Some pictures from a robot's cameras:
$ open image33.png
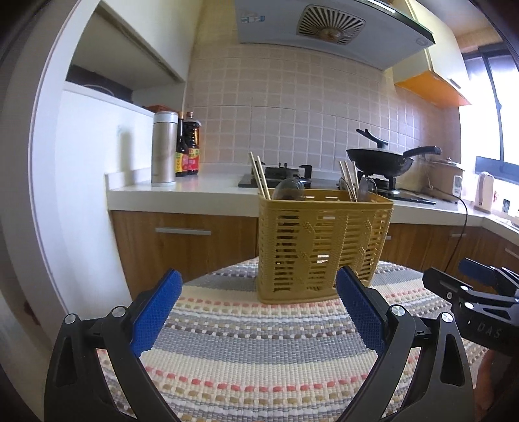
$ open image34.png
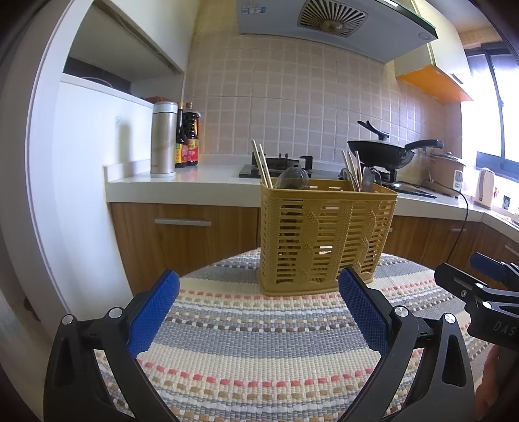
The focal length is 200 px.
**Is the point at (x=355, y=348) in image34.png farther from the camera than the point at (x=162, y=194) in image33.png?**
no

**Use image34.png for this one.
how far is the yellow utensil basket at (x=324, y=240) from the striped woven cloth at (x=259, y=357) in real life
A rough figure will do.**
approximately 15 centimeters

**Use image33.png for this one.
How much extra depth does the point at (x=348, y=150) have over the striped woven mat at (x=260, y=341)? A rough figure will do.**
approximately 55 centimeters

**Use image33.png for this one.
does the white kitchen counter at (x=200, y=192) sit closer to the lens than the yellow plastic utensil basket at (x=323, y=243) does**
no

